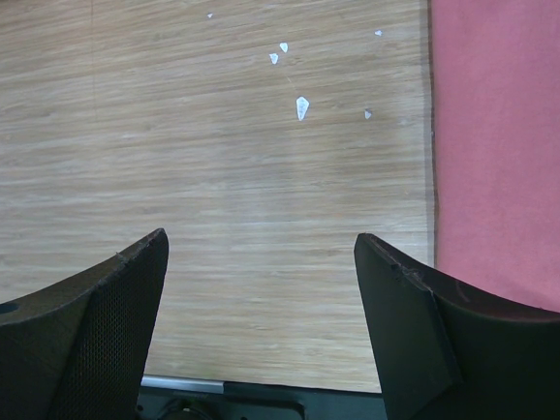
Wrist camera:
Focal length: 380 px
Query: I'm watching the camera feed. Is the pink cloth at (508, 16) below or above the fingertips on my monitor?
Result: above
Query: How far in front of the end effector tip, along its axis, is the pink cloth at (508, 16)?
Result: 0.150 meters
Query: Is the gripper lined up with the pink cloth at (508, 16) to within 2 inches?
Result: no
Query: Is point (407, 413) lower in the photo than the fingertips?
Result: yes
